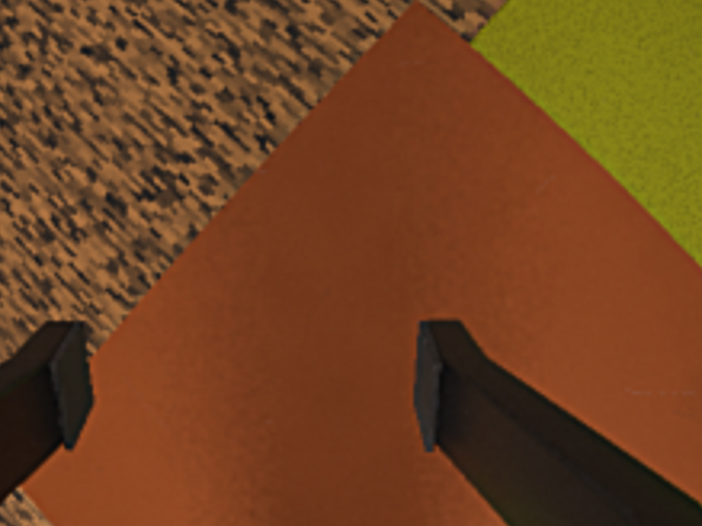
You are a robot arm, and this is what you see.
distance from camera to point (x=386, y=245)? 38.8 cm
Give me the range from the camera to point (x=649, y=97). 36.4 cm
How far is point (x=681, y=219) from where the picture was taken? 36.1 cm
